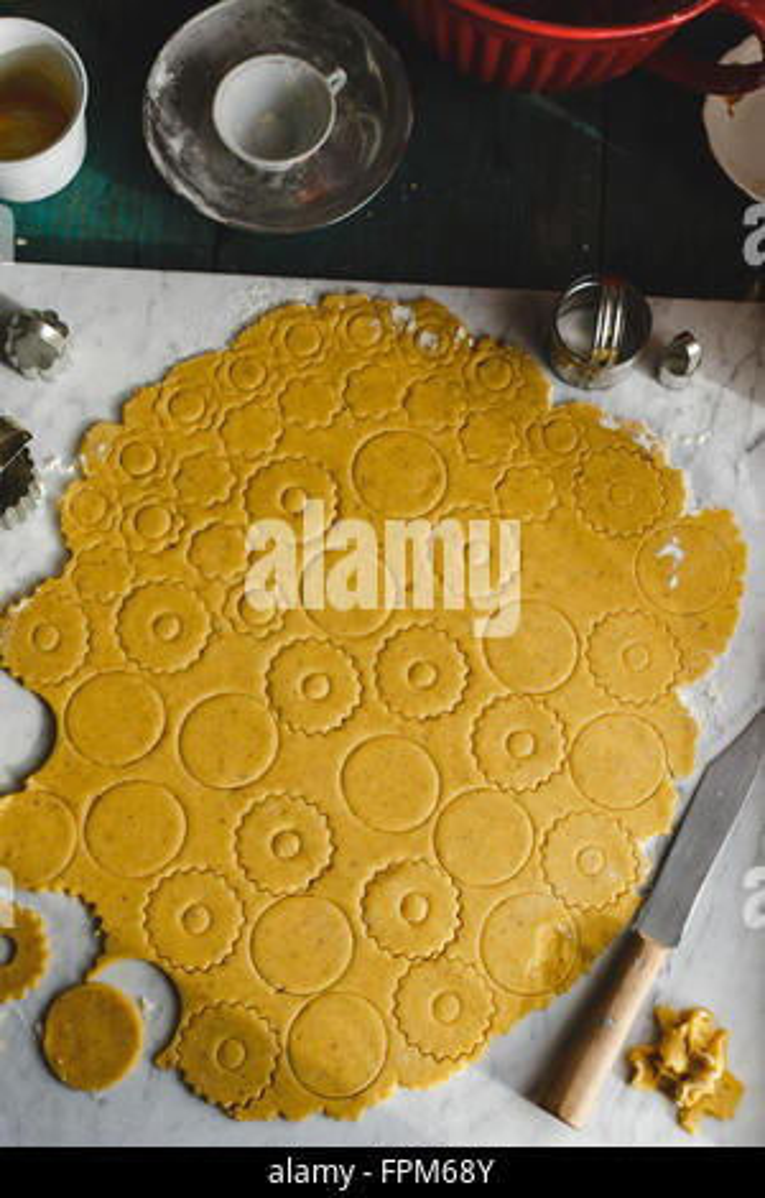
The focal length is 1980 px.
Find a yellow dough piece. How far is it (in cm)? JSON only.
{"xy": [689, 1066], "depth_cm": 95.2}
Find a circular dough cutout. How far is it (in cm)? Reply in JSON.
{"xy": [93, 1036], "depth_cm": 93.0}
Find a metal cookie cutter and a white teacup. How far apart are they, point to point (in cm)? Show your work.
Metal cookie cutter: pixel (597, 332), depth ~ 97.8 cm
White teacup: pixel (276, 110), depth ~ 98.5 cm
Difference in the image plane ~ 19.4 cm
Depth difference = 98.5 - 97.8 = 0.7 cm
Distance = sqrt(difference in the image plane**2 + depth difference**2) = sqrt(19.4**2 + 0.7**2) = 19.4 cm
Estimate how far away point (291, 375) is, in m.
0.99
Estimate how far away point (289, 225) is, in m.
0.99
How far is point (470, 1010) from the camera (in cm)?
94.6
